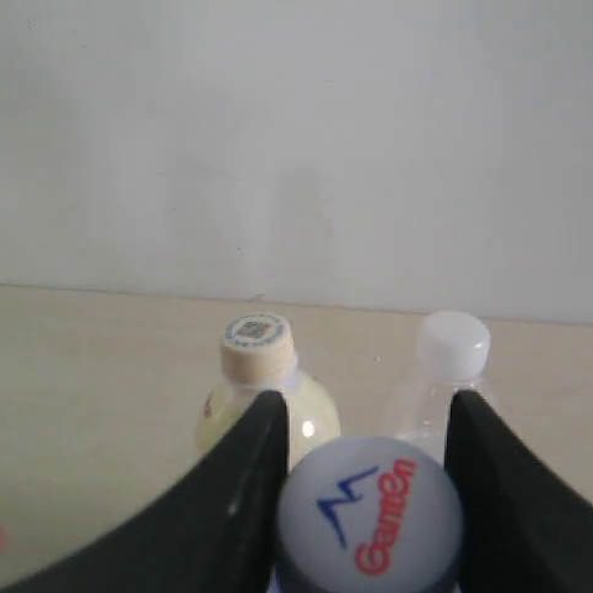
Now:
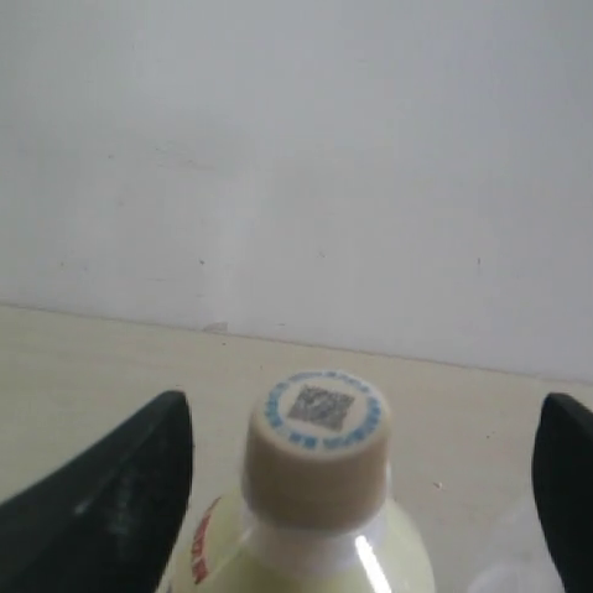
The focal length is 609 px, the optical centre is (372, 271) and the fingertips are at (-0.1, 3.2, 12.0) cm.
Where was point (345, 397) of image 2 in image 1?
[266, 324]
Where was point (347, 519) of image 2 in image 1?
[268, 381]
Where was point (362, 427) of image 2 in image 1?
[271, 337]
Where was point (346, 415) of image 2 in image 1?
[264, 332]
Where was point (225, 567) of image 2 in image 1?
[220, 412]
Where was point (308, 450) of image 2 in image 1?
[243, 347]
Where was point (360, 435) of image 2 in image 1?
[269, 340]
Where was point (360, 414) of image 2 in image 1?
[271, 331]
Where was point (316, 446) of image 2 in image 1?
[247, 346]
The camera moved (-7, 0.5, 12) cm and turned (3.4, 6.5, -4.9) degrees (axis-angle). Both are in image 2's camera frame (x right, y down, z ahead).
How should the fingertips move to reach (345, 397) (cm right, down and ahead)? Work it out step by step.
In image 1: (266, 324)
Lens distortion: small
Corrected for the turn = (266, 324) rotated by (-3.4, -6.5, 4.9) degrees = (186, 350)
Parallax in x = 186 - 345 = -159 px
Pixels from centre = 186 - 372 = -186 px
Depth = (focal length * move right - pixels from centre * move ahead) / parallax = (609 * (-7) - (-186) * 12) / (-159) = (-4263 - (-2232)) / (-159) = -2031 / (-159) = 12.8 cm
Right of the camera = (x - centre x) * depth / focal length = (345 - 372) * 12.8 / 609 = -0.6 cm
Down from the camera = (y - centre y) * depth / focal length = (397 - 271) * 12.8 / 609 = 2.6 cm
Offset = (right, down, depth) - fingertips = (-0.6, 2.6, 12.8) - (-0.1, 3.2, 12.0) = (-0.5, -0.6, 0.8) cm
Between the fingers? maybe
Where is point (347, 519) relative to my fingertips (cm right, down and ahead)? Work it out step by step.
In image 1: (268, 381)
Lens distortion: small
Corrected for the turn = (268, 381) rotated by (-3.4, -6.5, 4.9) degrees = (182, 410)
Parallax in x = 182 - 347 = -165 px
Pixels from centre = 182 - 372 = -190 px
Depth = (focal length * move right - pixels from centre * move ahead) / parallax = (609 * (-7) - (-190) * 12) / (-165) = (-4263 - (-2280)) / (-165) = -1983 / (-165) = 12.0 cm
Right of the camera = (x - centre x) * depth / focal length = (347 - 372) * 12.0 / 609 = -0.5 cm
Down from the camera = (y - centre y) * depth / focal length = (519 - 271) * 12.0 / 609 = 4.9 cm
Offset = (right, down, depth) - fingertips = (-0.5, 4.9, 12.0) - (-0.1, 3.2, 12.0) = (-0.4, 1.7, 0.0) cm
Between the fingers? maybe
